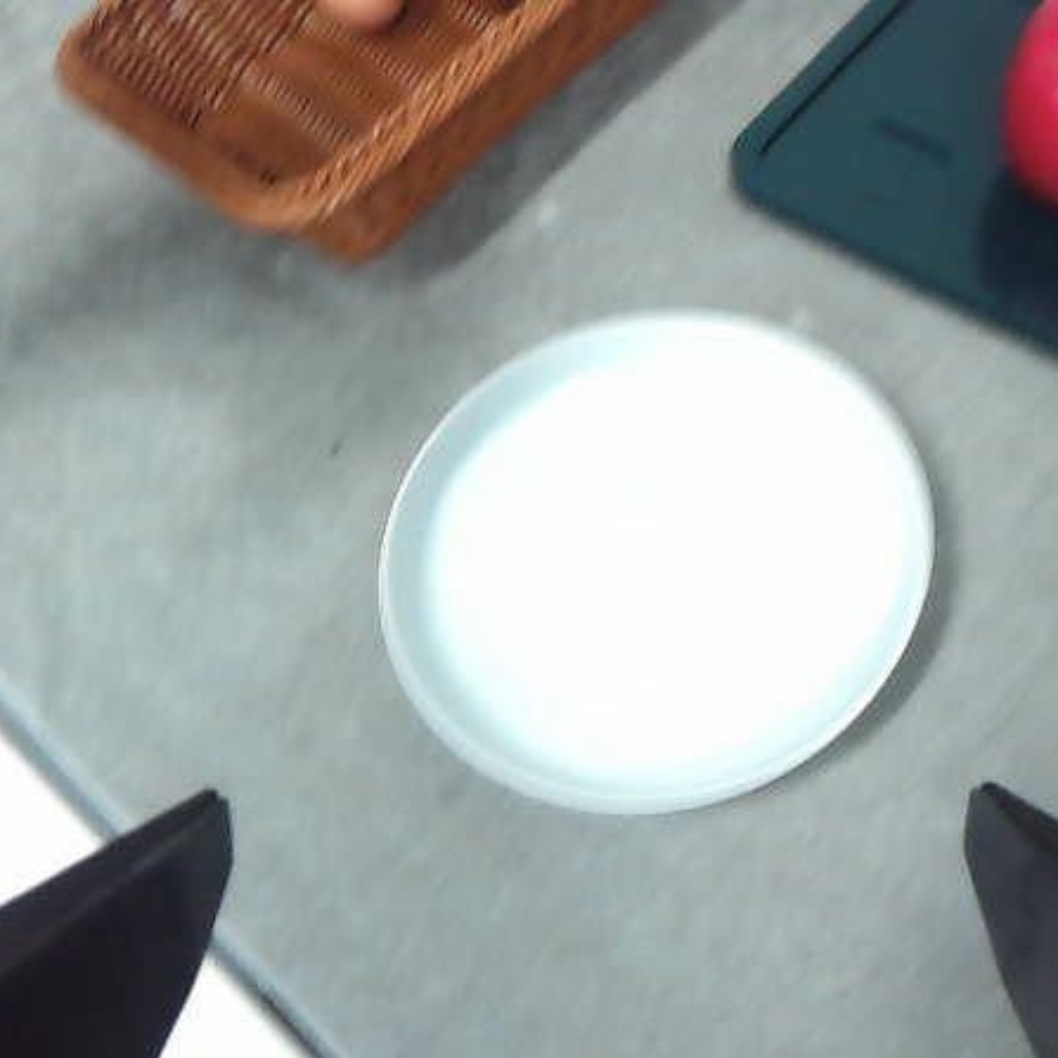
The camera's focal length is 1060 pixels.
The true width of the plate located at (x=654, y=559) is 7 in.
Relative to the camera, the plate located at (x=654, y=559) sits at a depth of 15 in.
